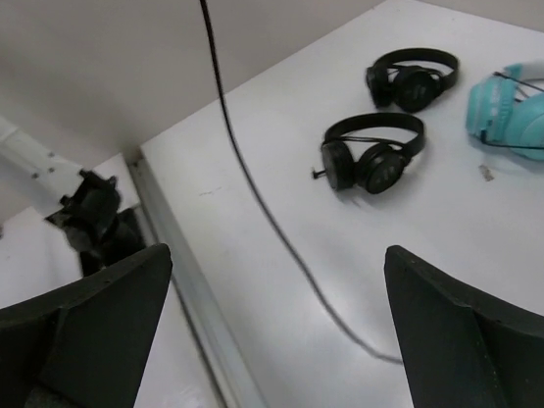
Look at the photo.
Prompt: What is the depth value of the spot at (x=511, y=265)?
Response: 400mm.

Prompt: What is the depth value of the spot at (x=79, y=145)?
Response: 781mm.

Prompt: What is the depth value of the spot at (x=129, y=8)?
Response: 687mm.

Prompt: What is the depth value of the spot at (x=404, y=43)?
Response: 749mm.

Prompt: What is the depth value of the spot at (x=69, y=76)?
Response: 704mm.

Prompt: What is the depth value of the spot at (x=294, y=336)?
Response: 435mm.

